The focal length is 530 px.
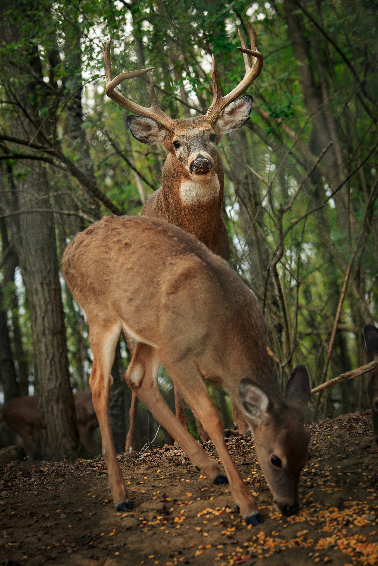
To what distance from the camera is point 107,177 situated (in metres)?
18.9

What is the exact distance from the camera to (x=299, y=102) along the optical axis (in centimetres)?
964

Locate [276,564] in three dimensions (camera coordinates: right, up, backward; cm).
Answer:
(59, -192, -357)

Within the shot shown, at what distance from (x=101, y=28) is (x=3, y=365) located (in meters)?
11.0

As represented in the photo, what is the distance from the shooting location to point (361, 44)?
11570mm

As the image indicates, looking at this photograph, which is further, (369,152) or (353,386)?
(353,386)

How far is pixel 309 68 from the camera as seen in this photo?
16.0 metres

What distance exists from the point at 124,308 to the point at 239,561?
2473mm

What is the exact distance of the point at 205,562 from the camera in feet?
12.4

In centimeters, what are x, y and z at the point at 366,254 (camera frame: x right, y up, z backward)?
(411, 67, -1216)

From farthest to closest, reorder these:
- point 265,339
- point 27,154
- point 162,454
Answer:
point 27,154
point 162,454
point 265,339

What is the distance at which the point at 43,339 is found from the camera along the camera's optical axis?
1052cm

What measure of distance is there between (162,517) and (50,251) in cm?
758

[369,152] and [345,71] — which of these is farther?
[345,71]

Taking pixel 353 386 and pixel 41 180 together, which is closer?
pixel 41 180

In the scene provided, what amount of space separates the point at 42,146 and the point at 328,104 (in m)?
7.57

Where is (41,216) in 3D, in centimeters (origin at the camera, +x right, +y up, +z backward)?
(-314, 143, -1120)

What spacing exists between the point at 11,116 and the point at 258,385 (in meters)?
9.20

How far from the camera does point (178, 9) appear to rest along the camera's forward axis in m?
9.21

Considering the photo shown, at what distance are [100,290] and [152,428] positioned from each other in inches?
365

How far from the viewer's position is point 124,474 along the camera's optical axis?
583cm

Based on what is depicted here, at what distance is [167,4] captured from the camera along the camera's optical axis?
364 inches

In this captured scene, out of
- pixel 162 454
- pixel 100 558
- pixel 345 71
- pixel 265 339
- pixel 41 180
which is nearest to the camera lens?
pixel 100 558
